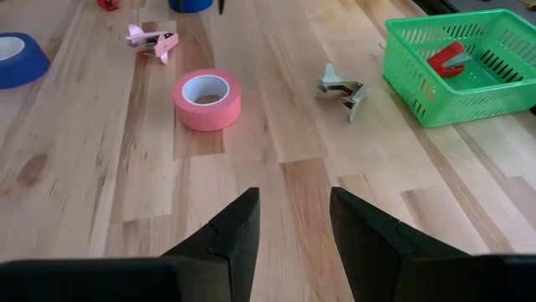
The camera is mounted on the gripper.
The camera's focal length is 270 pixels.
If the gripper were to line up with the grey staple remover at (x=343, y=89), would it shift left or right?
right
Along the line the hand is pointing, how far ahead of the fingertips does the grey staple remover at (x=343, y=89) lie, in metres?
0.179
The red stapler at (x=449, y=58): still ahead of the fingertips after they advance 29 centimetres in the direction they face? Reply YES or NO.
NO
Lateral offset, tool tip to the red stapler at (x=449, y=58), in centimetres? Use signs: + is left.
-17.7
